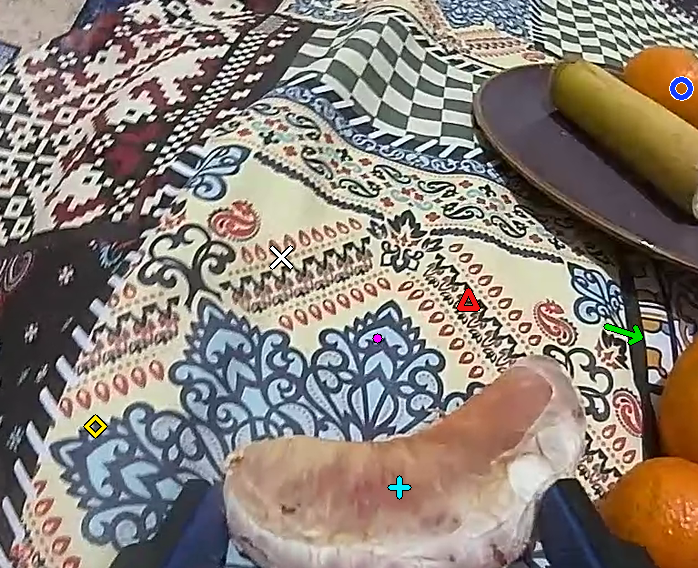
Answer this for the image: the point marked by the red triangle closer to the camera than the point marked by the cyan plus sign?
no

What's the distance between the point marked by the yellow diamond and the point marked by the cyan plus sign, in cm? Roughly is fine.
7 centimetres

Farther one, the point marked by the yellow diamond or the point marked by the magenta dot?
the point marked by the magenta dot

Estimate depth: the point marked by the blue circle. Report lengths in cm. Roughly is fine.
24 centimetres

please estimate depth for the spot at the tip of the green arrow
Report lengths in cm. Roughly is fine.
18 centimetres

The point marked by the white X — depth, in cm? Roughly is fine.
17 centimetres

